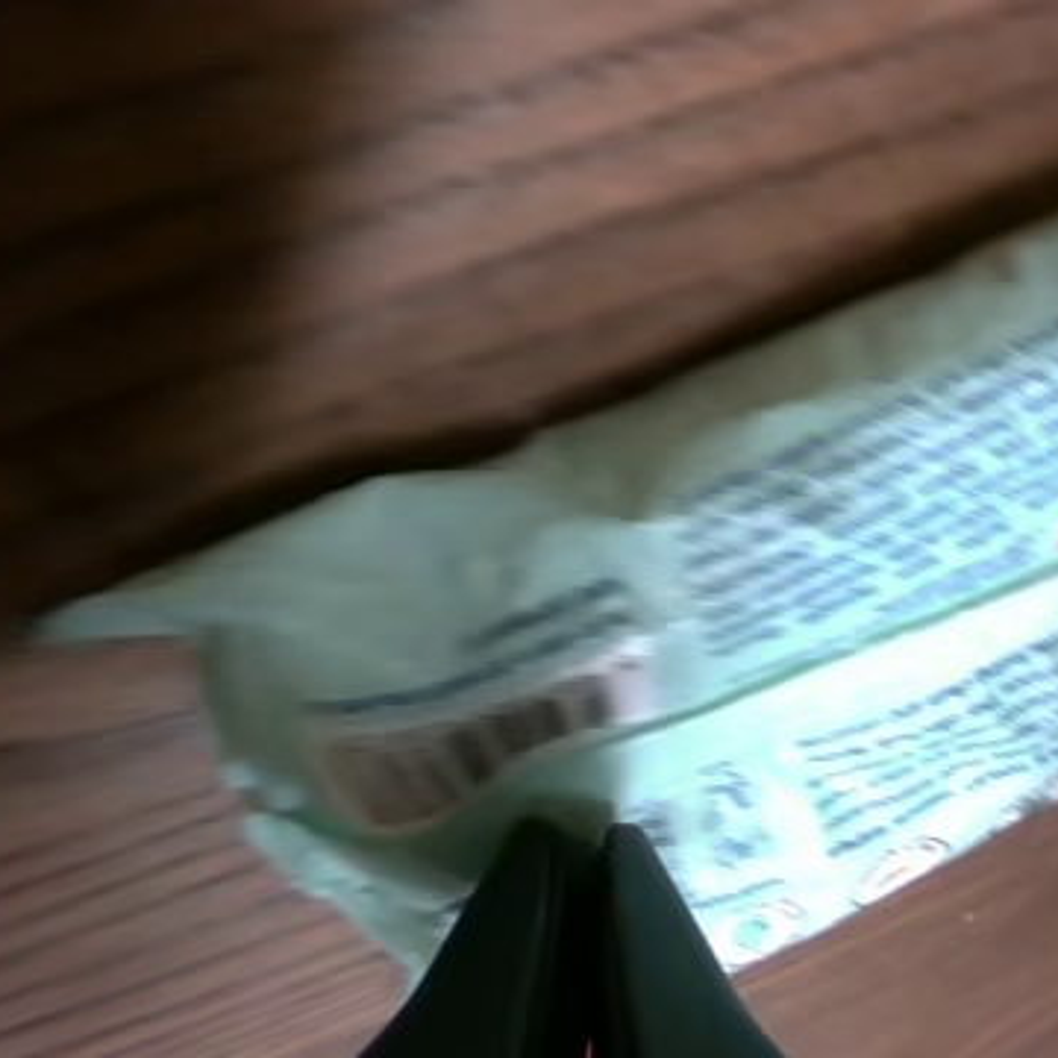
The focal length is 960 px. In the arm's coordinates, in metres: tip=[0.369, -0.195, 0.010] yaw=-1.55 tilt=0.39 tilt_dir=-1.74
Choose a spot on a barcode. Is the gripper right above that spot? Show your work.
Barcode: at (407, 774)
Spot straight below the gripper: (511, 753)
Gap right in the image: about -0.015 m
Gap up in the image: about 0.017 m, after correcting for the viewing angle (in raw pixels, the point is below the landing spot)
Image right, in the arm's axes = (cos(yaw), sin(yaw)) = (cos(-1.55), sin(-1.55)) = (0.021, -1.000)
Image up, in the arm's axes = (-sin(yaw), cos(yaw)) = (1.000, 0.021)
Move = gap right * image right + gap up * image up = -0.015 * (0.021, -1.000) + 0.017 * (1.000, 0.021) = (0.017, 0.015) m
Goal = tip + move = (0.369, -0.195) + (0.017, 0.015) = (0.386, -0.180) m
Distance to move = sqrt(0.017^2 + 0.015^2) = 0.023 m
Lined up (within 0.02 m)? 0.023 >= 0.02, so no
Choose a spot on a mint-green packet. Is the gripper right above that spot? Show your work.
Mint-green packet: at (839, 592)
Spot straight below the gripper: (511, 753)
Gap right in the image: about 0.025 m
Gap up in the image: about 0.030 m
Image right, in the arm's axes = (cos(yaw), sin(yaw)) = (cos(-1.55), sin(-1.55)) = (0.021, -1.000)
Image up, in the arm's axes = (-sin(yaw), cos(yaw)) = (1.000, 0.021)
Move = gap right * image right + gap up * image up = 0.025 * (0.021, -1.000) + 0.030 * (1.000, 0.021) = (0.031, -0.024) m
Goal = tip + move = (0.369, -0.195) + (0.031, -0.024) = (0.400, -0.219) m
Distance to move = sqrt(0.031^2 + (-0.024)^2) = 0.039 m
Lined up (within 0.02 m)? 0.039 >= 0.02, so no
